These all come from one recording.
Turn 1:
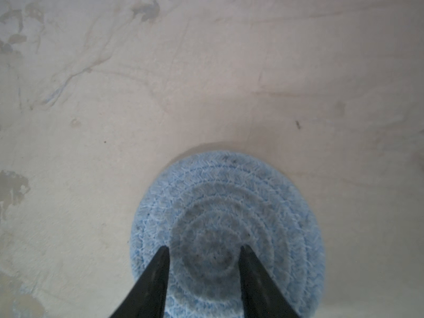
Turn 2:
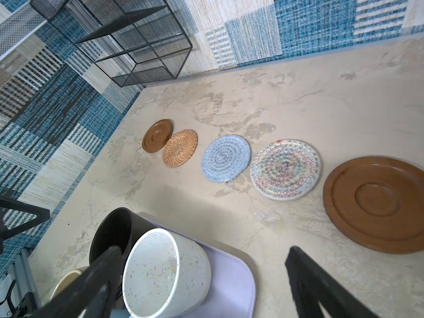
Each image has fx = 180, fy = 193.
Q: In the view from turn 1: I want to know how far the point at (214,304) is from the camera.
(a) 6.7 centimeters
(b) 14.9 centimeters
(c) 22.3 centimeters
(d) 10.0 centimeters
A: (d)
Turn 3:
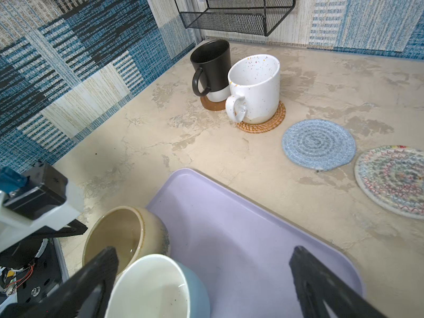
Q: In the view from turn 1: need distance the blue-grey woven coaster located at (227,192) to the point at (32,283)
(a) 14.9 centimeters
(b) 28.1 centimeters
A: (a)
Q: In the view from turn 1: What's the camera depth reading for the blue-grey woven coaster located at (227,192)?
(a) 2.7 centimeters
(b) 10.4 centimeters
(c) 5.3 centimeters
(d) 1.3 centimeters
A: (b)
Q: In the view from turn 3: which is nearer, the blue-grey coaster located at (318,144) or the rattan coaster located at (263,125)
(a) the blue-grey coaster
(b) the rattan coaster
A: (a)
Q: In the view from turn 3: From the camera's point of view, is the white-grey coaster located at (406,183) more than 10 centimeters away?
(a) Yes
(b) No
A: (a)
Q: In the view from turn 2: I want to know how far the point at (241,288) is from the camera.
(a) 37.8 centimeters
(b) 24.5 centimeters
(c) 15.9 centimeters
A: (b)
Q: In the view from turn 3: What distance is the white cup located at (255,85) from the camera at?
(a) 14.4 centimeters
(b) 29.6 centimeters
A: (b)
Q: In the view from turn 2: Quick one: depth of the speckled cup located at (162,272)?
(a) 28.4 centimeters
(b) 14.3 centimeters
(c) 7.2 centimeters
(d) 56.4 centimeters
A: (a)
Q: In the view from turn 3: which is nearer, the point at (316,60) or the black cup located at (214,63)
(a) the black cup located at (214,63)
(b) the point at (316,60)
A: (a)
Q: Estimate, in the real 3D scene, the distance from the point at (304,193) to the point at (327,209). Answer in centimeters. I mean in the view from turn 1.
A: 1.4 centimeters
